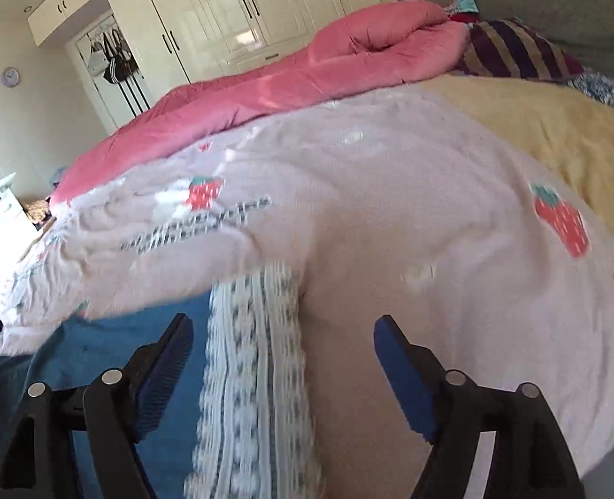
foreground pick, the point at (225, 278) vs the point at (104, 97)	the point at (225, 278)
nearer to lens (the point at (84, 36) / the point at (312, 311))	the point at (312, 311)
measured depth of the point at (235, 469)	11.5 centimeters
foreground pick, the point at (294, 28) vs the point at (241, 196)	the point at (241, 196)
